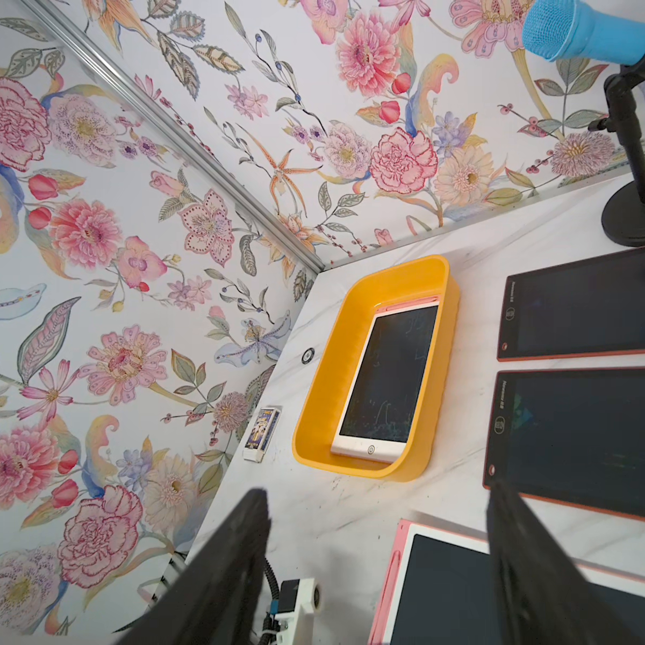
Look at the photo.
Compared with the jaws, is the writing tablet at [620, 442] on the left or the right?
right
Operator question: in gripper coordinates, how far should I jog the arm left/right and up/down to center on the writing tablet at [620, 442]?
25.2 cm right and 18.8 cm down
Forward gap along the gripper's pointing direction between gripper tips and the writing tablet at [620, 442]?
21.2 cm
